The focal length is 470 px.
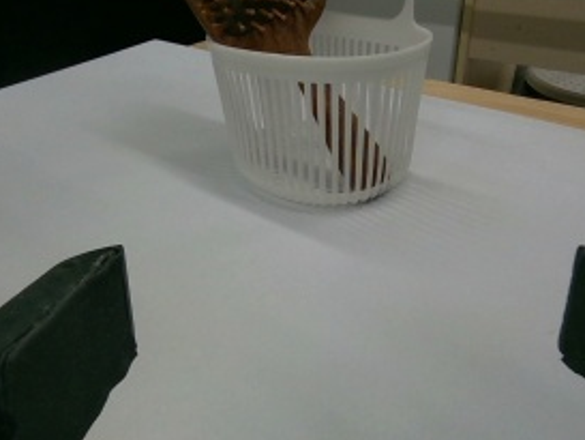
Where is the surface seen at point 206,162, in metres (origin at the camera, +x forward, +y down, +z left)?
(0.360, -0.044, 0.065)

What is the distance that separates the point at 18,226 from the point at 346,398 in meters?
0.243

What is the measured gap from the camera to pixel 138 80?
528mm

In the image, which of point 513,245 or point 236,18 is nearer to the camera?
point 513,245

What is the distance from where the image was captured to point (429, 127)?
381 mm

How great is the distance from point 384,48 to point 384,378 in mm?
207

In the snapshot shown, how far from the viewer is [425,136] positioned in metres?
0.370

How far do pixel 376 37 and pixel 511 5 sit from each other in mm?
1223

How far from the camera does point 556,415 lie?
0.173 m

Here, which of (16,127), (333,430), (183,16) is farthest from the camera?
(183,16)

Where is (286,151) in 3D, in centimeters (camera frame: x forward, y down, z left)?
(27.7, -4.0, 0.4)

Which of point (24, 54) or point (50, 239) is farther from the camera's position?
point (24, 54)

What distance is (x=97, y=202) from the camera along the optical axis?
0.323m

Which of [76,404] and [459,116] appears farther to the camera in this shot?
[459,116]

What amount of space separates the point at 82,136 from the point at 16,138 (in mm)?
63

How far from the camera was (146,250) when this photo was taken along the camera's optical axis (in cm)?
27.6

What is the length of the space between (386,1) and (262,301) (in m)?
1.482

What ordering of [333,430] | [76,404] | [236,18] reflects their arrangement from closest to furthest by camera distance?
[76,404]
[333,430]
[236,18]

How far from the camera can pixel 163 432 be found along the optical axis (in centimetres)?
18.0

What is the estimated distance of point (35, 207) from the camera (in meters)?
0.325

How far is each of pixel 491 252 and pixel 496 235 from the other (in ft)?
0.053

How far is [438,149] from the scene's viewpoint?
1.153 feet

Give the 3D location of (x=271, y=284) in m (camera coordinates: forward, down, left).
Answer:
(0.244, 0.034, 0.011)
